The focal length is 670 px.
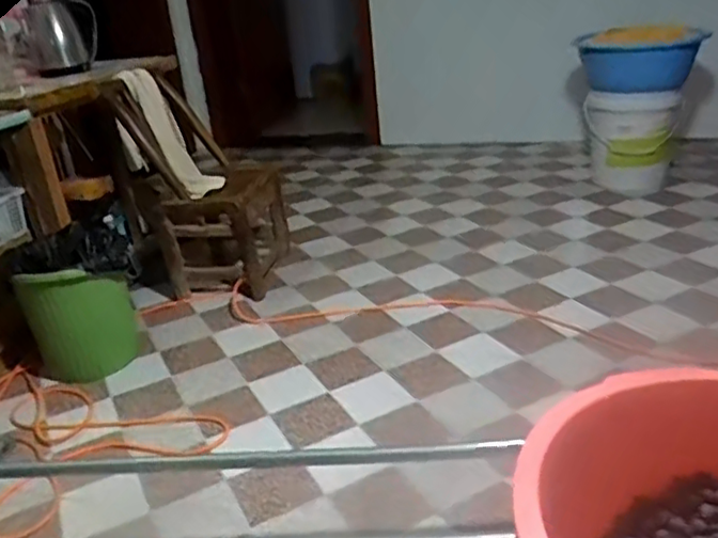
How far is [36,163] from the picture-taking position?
156.1cm

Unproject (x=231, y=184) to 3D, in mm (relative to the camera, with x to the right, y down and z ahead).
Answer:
(-343, -228, 1799)

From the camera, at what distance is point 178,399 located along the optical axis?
1.466 m

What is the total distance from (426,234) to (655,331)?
786 mm

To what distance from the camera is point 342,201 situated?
2408 millimetres

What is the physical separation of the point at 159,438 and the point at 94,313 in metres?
0.398

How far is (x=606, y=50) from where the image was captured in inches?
68.58

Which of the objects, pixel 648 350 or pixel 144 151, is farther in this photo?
pixel 144 151

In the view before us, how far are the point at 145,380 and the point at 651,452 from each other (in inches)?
45.95

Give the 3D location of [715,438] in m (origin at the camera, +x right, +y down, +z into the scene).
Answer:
(0.315, 0.150, 0.592)

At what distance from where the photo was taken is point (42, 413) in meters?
1.450

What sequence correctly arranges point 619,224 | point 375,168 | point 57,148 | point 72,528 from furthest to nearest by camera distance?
point 375,168 → point 57,148 → point 619,224 → point 72,528

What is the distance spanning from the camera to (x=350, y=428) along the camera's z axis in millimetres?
1296

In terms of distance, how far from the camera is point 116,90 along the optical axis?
5.296ft

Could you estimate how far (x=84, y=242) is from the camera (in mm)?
1567

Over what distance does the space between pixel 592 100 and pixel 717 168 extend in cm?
61.8

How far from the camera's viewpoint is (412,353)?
1.556 metres

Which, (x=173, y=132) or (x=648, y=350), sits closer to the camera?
(x=648, y=350)

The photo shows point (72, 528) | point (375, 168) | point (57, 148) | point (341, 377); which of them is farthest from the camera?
point (375, 168)

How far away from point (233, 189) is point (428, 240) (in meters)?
0.638

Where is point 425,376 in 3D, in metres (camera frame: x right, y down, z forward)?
(0.146, 0.234, 1.458)

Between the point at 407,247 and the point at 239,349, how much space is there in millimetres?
678

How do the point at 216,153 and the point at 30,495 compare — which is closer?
the point at 30,495
